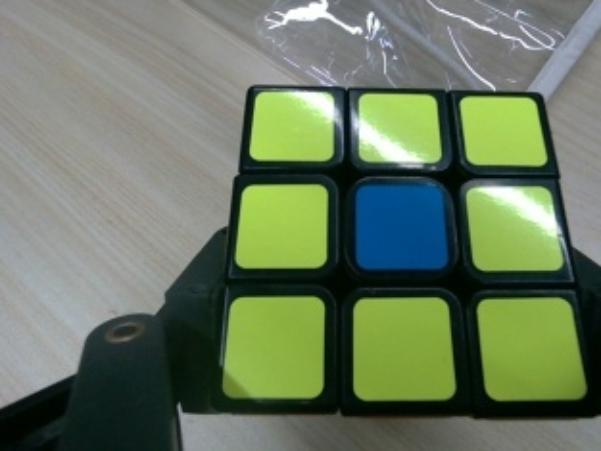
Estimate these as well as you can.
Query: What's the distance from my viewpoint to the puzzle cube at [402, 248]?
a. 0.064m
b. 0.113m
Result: a
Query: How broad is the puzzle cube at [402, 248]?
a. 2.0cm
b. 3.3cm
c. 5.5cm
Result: c
